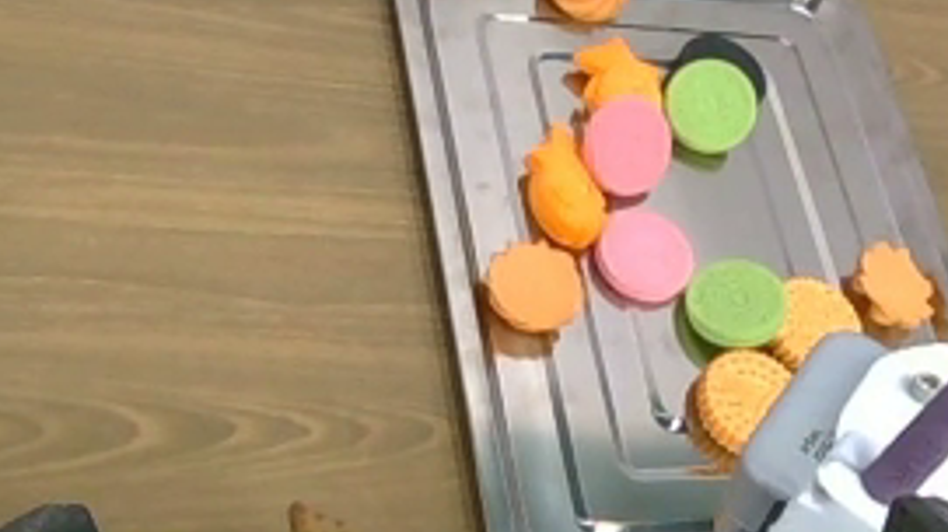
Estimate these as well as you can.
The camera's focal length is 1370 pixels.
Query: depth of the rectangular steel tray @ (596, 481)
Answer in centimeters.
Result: 53.6 centimeters
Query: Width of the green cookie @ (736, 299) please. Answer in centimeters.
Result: 4.4 centimeters
